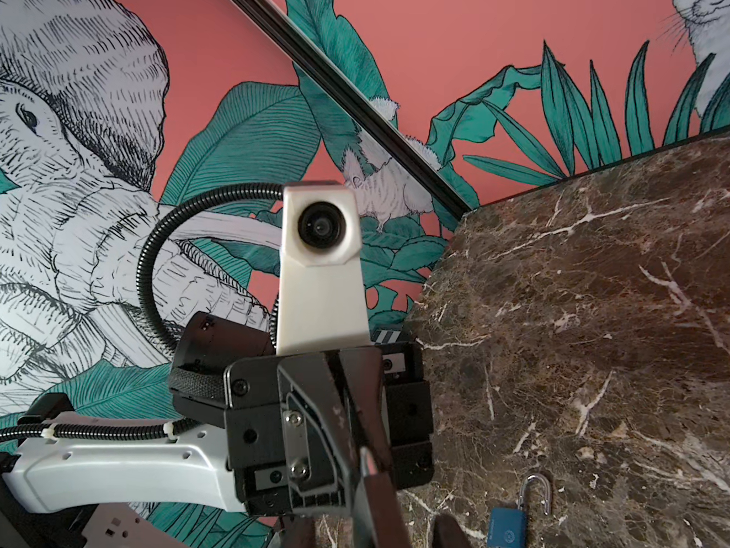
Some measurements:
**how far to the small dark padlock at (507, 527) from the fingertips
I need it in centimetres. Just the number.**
33

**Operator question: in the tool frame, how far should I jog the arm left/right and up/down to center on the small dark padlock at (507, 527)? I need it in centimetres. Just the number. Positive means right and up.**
14, -24

